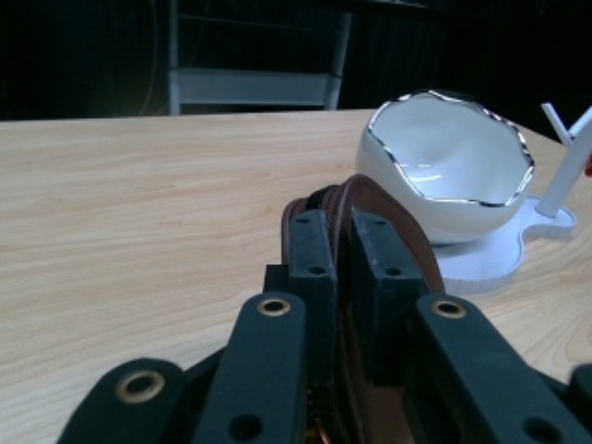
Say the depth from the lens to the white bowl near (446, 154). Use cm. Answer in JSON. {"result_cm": 37.5}
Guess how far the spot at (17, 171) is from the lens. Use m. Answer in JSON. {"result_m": 0.359}
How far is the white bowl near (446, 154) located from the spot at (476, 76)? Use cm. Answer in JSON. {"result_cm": 130.2}
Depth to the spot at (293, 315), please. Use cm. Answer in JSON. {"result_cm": 6.9}
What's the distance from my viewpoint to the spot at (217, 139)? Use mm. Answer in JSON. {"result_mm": 475}
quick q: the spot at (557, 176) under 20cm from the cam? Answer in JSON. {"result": false}
